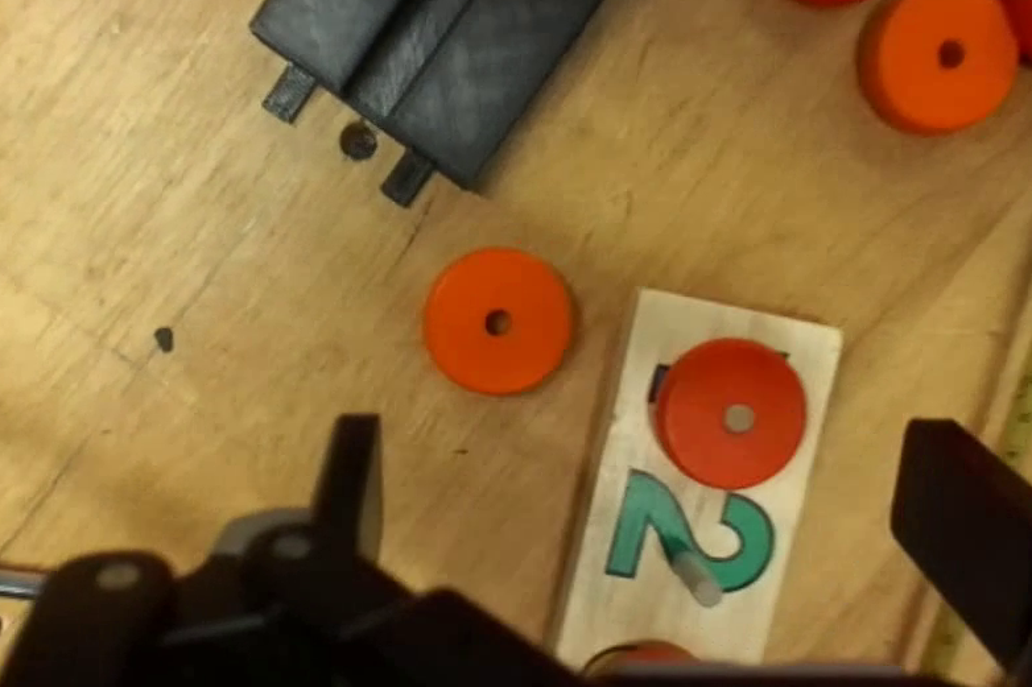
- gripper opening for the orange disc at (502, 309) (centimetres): 3.7
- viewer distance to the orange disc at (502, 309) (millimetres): 239
